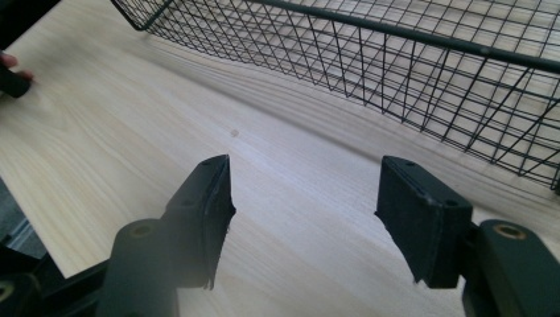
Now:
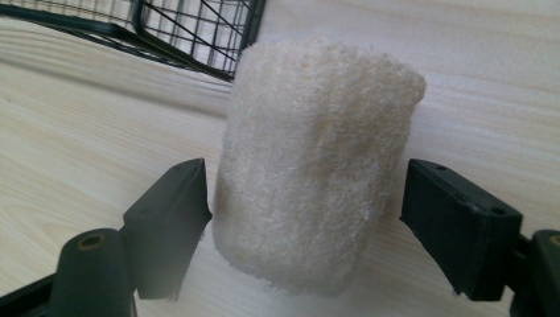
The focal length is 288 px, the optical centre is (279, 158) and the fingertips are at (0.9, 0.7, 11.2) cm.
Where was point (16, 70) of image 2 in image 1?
[254, 112]
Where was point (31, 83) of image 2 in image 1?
[266, 126]
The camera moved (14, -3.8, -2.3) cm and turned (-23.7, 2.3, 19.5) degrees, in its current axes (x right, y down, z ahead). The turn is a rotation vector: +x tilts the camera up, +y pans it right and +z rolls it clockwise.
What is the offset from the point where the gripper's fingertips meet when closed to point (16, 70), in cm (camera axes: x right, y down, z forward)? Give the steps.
In image 1: (254, 112)
Lens distortion: small
Corrected for the turn = (254, 112) rotated by (23.7, -2.3, -19.5) degrees = (198, -9)
Shift in x = 198 - 16 = 182 px
Pixels from centre = 198 - 279 = -81 px
Depth = (focal length * move right - pixels from centre * move ahead) / shift = (288 * 14 - (-81) * (-2.3)) / 182 = (4032 - 186.3) / 182 = 3845.7 / 182 = 21.1 cm
Right of the camera = (x - centre x) * depth / focal length = (16 - 279) * 21.1 / 288 = -19.3 cm
Down from the camera = (y - centre y) * depth / focal length = (70 - 158) * 21.1 / 288 = -6.4 cm
From the fingertips = (right, down, depth) - fingertips = (-19.3, -6.4, 21.1) - (0.9, 0.7, 11.2) = (-20.2, -7.1, 9.9) cm
Would closing now pinch that exact spot? no
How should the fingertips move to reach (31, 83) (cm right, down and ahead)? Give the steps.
In image 1: (266, 126)
Lens distortion: small
Corrected for the turn = (266, 126) rotated by (23.7, -2.3, -19.5) degrees = (218, 4)
Shift in x = 218 - 31 = 187 px
Pixels from centre = 218 - 279 = -61 px
Depth = (focal length * move right - pixels from centre * move ahead) / shift = (288 * 14 - (-61) * (-2.3)) / 187 = (4032 - 140.3) / 187 = 3891.7 / 187 = 20.8 cm
Right of the camera ≈ -18.1 cm
Down from the camera ≈ -5.4 cm
From the fingertips = (right, down, depth) - fingertips = (-18.1, -5.4, 20.8) - (0.9, 0.7, 11.2) = (-19.0, -6.1, 9.6) cm
Would closing now pinch that exact spot? no
